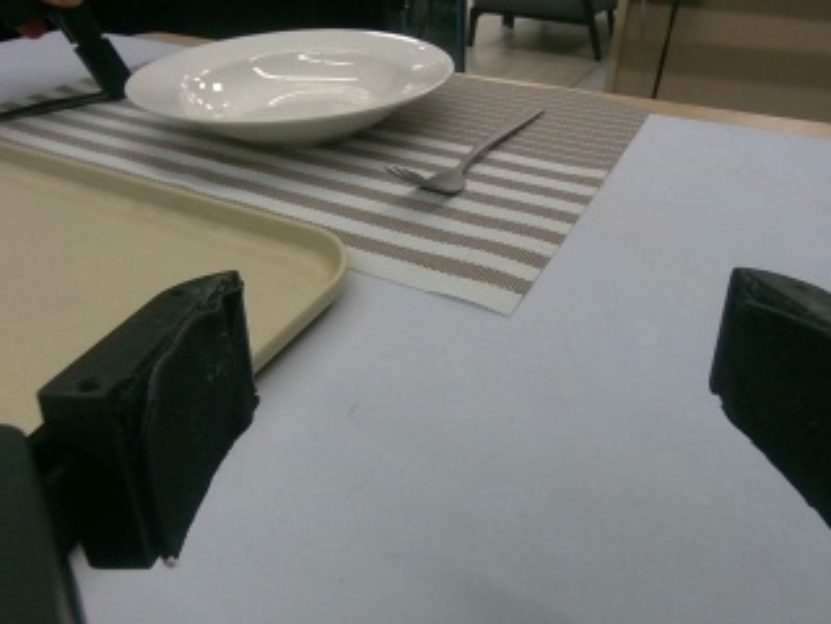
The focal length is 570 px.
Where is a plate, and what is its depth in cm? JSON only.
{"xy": [292, 87], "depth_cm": 43.3}
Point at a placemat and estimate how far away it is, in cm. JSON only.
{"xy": [466, 245], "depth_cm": 26.8}
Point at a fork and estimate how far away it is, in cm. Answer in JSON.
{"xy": [445, 183], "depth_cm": 31.6}
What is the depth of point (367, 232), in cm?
27.8
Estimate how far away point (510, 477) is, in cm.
16.6
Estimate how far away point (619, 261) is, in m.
0.257
